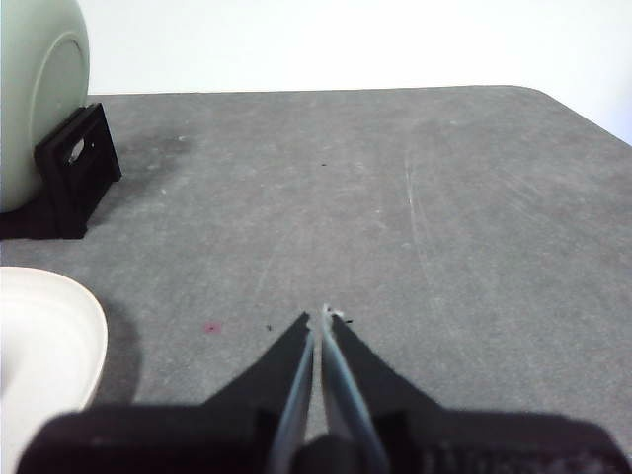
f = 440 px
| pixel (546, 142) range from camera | 541 millimetres |
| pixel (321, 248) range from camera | 361 millimetres |
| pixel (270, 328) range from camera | 288 millimetres |
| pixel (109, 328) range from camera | 289 millimetres |
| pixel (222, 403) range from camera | 77 millimetres |
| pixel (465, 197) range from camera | 429 millimetres |
